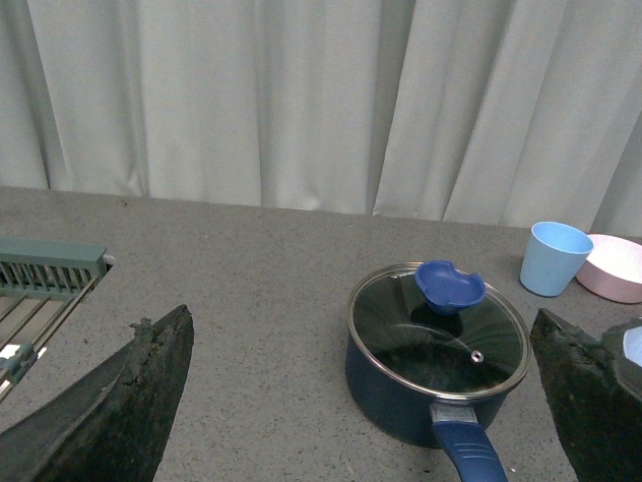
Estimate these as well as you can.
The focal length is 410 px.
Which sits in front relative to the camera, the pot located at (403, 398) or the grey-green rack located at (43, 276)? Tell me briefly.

The pot, I think.

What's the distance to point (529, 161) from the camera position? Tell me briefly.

Close to 66 cm.

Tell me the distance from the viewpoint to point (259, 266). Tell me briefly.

Somewhere near 58 cm.

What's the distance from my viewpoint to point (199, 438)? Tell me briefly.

Point (199, 438) sits about 36 cm away.

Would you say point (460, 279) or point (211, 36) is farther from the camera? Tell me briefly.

My answer is point (211, 36).

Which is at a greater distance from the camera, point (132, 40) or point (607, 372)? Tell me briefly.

Point (132, 40), it's more distant.

